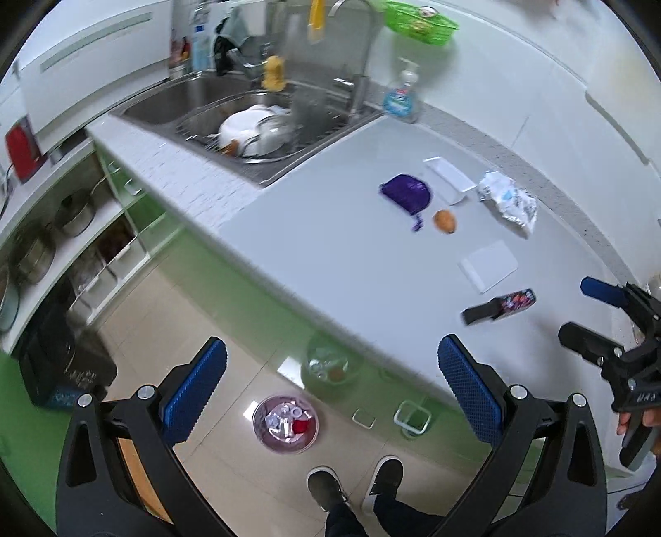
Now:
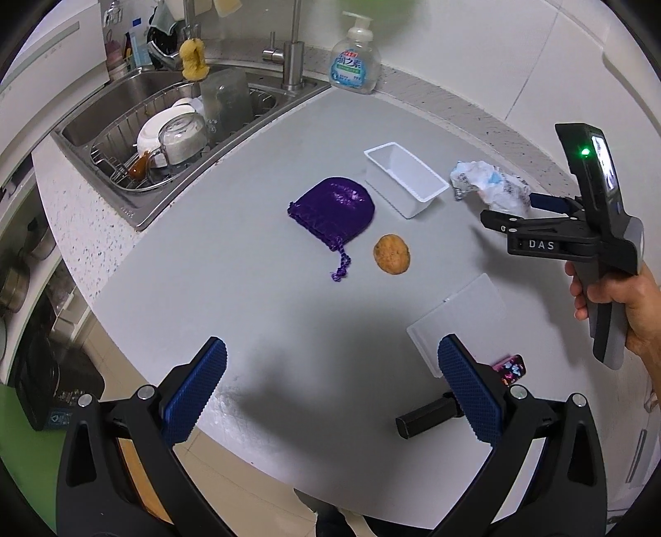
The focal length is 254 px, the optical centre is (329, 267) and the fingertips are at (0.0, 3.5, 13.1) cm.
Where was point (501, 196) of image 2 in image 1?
[511, 207]
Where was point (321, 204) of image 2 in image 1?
[400, 188]
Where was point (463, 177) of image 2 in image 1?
[486, 190]
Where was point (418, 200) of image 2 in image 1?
[460, 190]
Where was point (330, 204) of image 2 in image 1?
[406, 189]
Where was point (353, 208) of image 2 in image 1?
[419, 193]
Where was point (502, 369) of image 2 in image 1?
[519, 293]
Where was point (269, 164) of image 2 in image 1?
[357, 161]
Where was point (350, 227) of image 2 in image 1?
[419, 203]
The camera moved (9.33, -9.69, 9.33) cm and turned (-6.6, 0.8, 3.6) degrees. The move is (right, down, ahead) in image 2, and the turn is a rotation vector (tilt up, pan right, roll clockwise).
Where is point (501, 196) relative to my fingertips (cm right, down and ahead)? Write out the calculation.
Same point in image 1: (511, 207)
Lens distortion: too large to triangulate
Depth by eye ≈ 21.4 cm
Right of the camera ≈ 18.0 cm
Down from the camera ≈ -7.5 cm
From the fingertips = (right, down, depth) − fingertips = (18.0, -7.5, 21.4) − (0.0, 3.5, 13.1) = (18.0, -11.0, 8.3) cm
Would closing now pinch that exact spot? no
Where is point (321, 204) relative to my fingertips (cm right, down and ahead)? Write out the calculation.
Same point in image 1: (400, 188)
Lens distortion: too large to triangulate
Depth by eye ≈ 22.2 cm
Right of the camera ≈ -0.7 cm
Down from the camera ≈ -5.7 cm
From the fingertips = (right, down, depth) − fingertips = (-0.7, -5.7, 22.2) − (0.0, 3.5, 13.1) = (-0.7, -9.2, 9.1) cm
Would closing now pinch that exact spot? no
